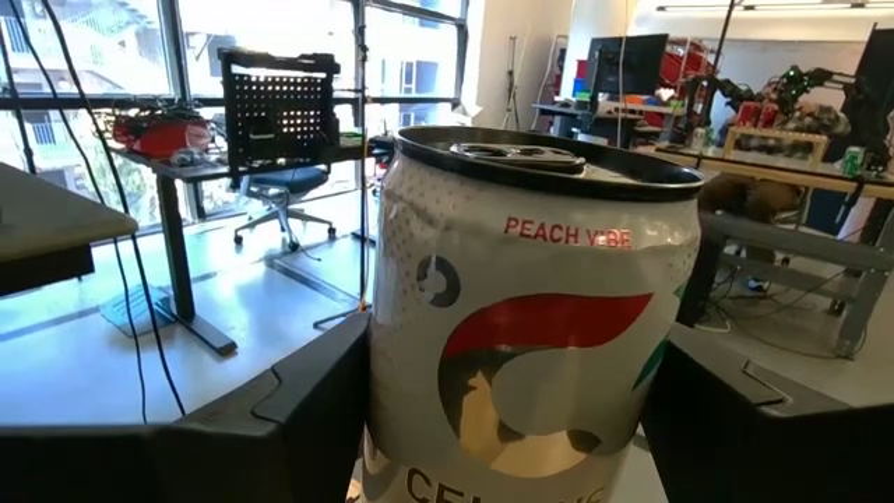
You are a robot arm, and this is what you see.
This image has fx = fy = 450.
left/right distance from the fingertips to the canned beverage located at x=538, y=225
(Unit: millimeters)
3 mm right

